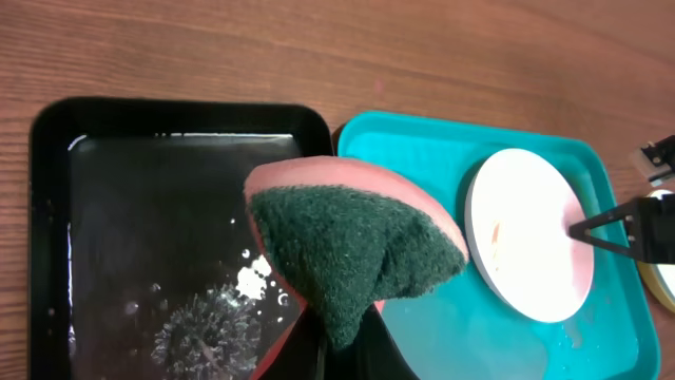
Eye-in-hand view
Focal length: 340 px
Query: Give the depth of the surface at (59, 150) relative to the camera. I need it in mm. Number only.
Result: 218
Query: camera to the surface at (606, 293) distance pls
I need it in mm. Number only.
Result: 426
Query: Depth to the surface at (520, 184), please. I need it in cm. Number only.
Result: 40.2
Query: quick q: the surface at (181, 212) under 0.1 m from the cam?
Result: no
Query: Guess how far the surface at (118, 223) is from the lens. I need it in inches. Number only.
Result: 9.1
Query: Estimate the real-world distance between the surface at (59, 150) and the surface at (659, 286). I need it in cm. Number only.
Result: 66.6
